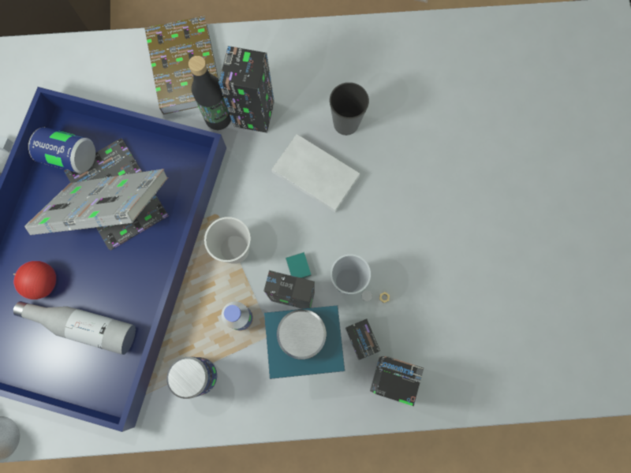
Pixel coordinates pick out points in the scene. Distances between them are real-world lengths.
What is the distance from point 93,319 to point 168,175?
1.098 feet

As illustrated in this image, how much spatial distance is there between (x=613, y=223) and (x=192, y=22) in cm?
101.0

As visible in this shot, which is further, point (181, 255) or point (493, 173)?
point (493, 173)

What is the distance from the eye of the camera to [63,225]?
3.420ft

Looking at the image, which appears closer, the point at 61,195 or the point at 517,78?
the point at 61,195

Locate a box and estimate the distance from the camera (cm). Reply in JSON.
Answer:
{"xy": [397, 380], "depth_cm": 100.5}

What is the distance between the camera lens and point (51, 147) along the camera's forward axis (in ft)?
3.722

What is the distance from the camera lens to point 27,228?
1.066 metres

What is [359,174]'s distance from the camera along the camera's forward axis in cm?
118.8

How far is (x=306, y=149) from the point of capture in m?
1.199

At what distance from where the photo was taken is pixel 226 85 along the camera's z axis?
104.2cm

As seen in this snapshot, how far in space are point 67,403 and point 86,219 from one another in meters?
0.367

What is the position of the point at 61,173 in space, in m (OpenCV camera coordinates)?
(-0.543, -0.134, 1.207)

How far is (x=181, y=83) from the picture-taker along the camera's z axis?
122.1cm

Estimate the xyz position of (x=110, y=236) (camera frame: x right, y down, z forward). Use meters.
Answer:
(-0.425, 0.001, 1.166)

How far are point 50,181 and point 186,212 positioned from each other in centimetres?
30.1

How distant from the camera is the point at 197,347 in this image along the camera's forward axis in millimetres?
1131

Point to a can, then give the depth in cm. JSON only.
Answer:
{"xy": [61, 150], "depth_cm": 112.9}

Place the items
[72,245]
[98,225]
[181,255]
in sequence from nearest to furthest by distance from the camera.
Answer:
1. [98,225]
2. [181,255]
3. [72,245]
